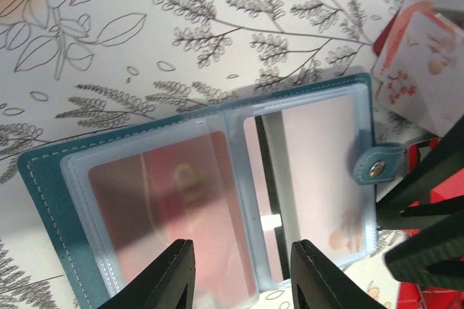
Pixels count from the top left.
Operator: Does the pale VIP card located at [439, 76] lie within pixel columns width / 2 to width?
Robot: Yes.
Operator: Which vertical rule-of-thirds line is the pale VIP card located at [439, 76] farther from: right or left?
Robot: Left.
